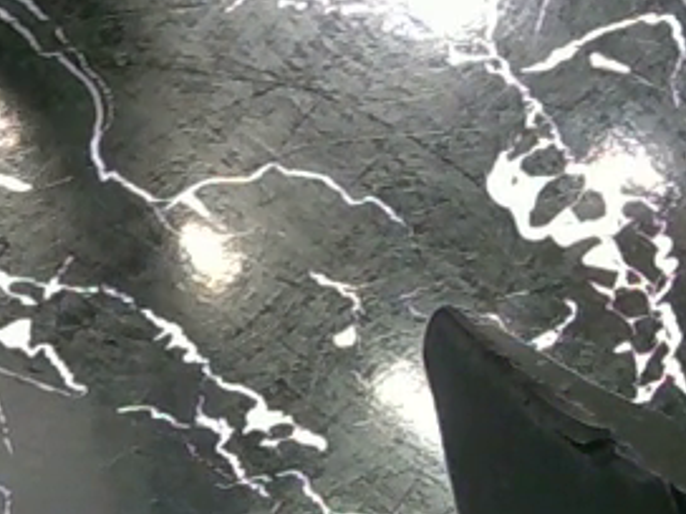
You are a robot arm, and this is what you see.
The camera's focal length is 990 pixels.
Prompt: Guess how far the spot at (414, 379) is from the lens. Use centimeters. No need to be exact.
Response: Close to 27 cm.

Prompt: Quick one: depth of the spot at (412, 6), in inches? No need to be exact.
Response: Its depth is about 8 in.

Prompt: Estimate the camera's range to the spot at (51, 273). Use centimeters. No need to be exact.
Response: I'd estimate 22 cm.

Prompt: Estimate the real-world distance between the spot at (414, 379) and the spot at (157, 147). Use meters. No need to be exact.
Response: The distance is about 0.10 m.

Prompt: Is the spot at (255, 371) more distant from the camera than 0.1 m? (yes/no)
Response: yes

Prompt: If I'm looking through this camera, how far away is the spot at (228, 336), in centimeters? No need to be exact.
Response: The depth is 24 cm.

